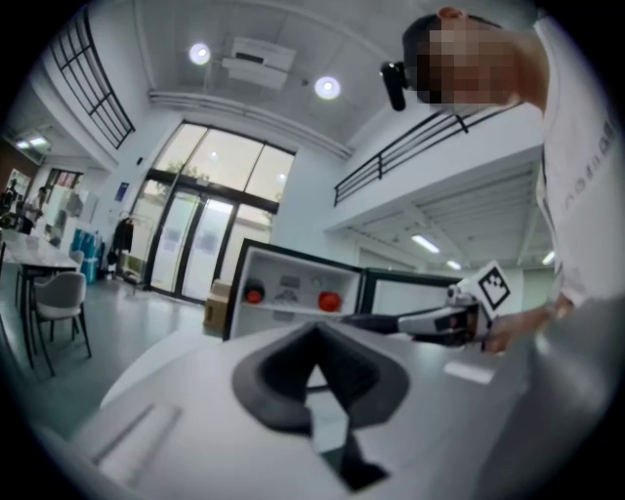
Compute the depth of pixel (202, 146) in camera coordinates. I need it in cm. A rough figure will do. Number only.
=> 271
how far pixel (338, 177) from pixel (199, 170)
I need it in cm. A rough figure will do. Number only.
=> 355
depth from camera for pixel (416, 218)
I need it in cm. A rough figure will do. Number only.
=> 218
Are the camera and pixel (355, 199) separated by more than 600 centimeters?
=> no
